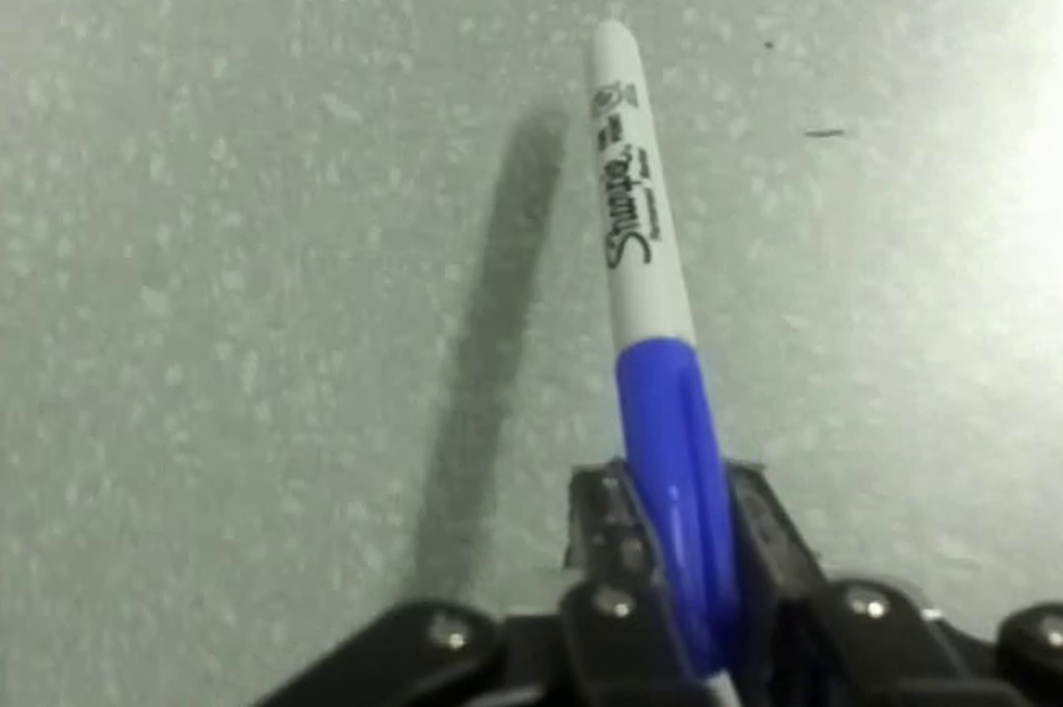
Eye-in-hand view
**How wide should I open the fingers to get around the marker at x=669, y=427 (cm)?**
About 1.1 cm.

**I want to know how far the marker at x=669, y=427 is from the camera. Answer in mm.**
About 162 mm.

